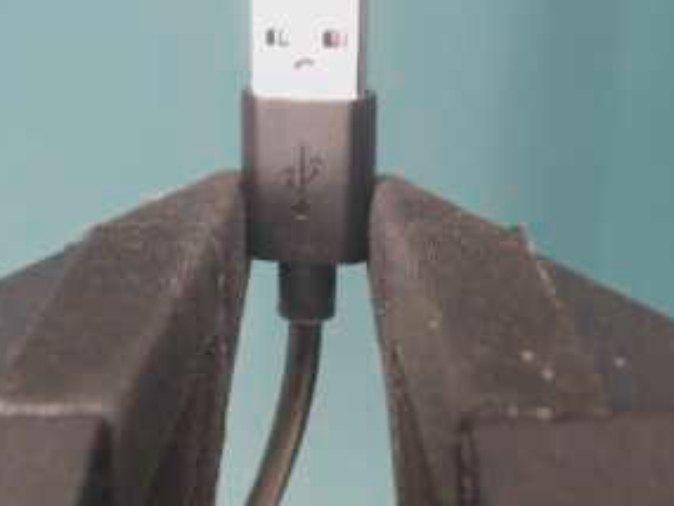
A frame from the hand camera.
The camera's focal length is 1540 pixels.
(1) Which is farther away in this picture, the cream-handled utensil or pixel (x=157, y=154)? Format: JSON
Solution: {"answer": null}
(2) Point to a USB plug, then give the depth in inches. Format: JSON
Solution: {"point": [308, 114], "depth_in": 6}
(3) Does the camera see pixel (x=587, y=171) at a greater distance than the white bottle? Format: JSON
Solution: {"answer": null}
